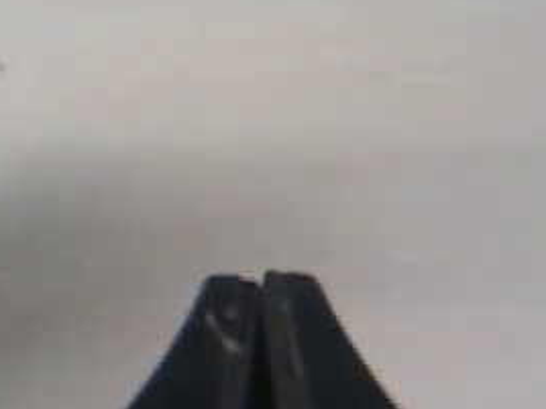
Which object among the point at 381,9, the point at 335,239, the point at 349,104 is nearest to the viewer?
the point at 335,239

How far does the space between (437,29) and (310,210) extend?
162 millimetres

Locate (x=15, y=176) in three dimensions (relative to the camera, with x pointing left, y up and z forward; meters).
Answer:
(0.109, 0.012, 0.428)

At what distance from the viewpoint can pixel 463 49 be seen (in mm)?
502

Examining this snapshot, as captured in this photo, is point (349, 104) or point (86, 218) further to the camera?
point (349, 104)

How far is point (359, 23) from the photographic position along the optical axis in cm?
52.6

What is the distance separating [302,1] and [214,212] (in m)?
0.186

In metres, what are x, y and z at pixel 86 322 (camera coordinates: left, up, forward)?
(0.066, -0.041, 0.362)

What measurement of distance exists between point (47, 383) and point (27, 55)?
0.719 ft

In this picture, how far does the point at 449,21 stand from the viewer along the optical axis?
527mm

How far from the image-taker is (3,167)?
17.00 inches

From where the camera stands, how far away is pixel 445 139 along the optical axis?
444 mm

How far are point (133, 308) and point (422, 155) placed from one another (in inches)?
5.74

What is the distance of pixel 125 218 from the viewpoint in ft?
1.327

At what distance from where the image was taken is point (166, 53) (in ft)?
1.657

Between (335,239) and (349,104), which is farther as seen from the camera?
(349,104)

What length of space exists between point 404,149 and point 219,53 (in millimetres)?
120

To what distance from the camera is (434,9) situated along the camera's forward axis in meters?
0.537

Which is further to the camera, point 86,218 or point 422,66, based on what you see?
point 422,66

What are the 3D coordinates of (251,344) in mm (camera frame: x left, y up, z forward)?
(2, -13, 99)

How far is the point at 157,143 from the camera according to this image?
445mm

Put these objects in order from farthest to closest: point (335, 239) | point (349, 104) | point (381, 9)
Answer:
point (381, 9), point (349, 104), point (335, 239)

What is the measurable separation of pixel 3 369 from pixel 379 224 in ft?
0.493
